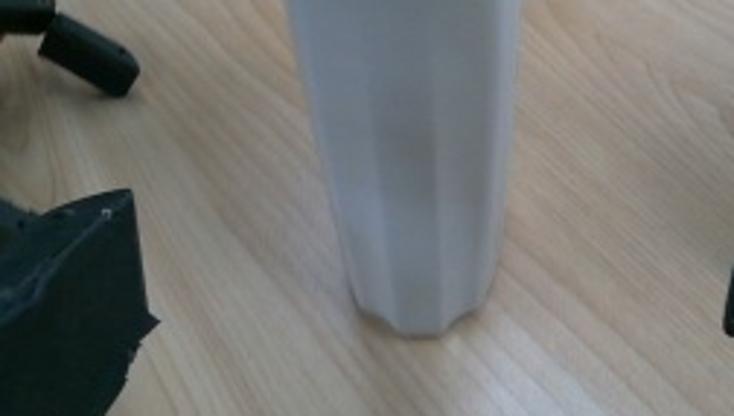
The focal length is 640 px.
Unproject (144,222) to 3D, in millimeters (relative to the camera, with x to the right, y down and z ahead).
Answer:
(-86, 5, 247)

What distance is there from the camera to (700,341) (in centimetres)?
19.4

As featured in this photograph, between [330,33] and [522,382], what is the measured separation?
0.13 meters

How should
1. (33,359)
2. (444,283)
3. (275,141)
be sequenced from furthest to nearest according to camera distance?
1. (275,141)
2. (444,283)
3. (33,359)

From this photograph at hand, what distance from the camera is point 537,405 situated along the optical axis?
189 mm

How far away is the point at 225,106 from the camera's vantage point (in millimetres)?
278

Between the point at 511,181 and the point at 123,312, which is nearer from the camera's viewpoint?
the point at 123,312

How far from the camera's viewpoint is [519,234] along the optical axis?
0.733 ft

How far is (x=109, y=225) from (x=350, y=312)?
14.2 centimetres

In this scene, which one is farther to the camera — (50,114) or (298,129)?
(50,114)

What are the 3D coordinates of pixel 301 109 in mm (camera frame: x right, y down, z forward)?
(-28, -43, 272)

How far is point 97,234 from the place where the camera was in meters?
0.08

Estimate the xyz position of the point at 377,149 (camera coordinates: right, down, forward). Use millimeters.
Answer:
(2, -13, 139)

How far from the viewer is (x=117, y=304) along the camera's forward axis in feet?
0.27

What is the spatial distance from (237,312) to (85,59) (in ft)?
0.45

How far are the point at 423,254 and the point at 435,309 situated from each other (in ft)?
0.10

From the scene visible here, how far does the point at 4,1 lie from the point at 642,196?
0.848 ft

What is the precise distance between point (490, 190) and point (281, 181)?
4.36 inches

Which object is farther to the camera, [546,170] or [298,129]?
[298,129]

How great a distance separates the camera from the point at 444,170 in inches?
5.69

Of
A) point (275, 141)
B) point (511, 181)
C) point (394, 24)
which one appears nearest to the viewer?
point (394, 24)

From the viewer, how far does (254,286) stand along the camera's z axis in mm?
224

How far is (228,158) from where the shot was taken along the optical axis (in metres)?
0.26
